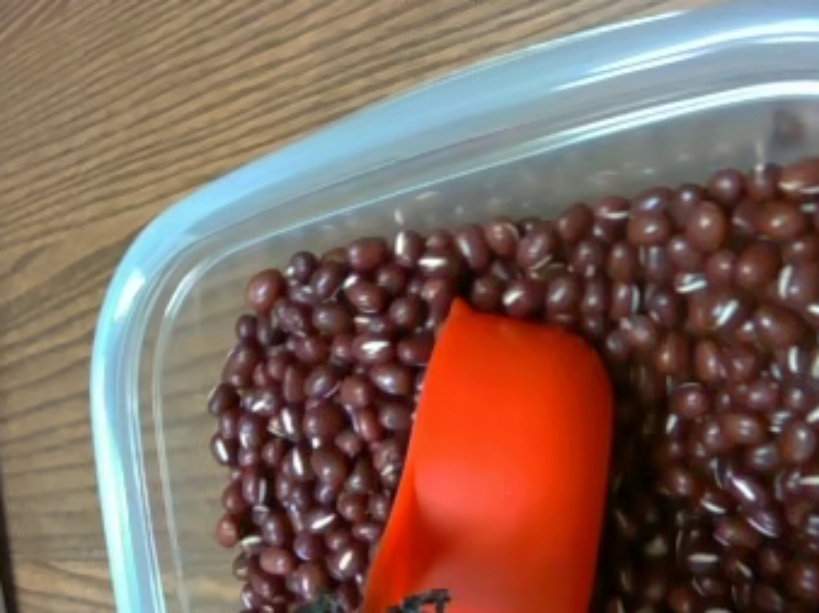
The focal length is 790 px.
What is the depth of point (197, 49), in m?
0.237
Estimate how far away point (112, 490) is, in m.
0.152
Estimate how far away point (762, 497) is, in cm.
12.4
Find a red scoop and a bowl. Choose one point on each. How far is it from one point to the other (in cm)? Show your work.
Red scoop: pixel (500, 500), depth ≈ 11.5 cm
Bowl: pixel (592, 119), depth ≈ 10.2 cm
Gap across the image ≈ 5.3 cm
Depth gap = 11.5 − 10.2 = 1.3 cm
Straight-line distance = √(gap across the image² + depth gap²) = √(5.3² + 1.3²) = 5.5 cm
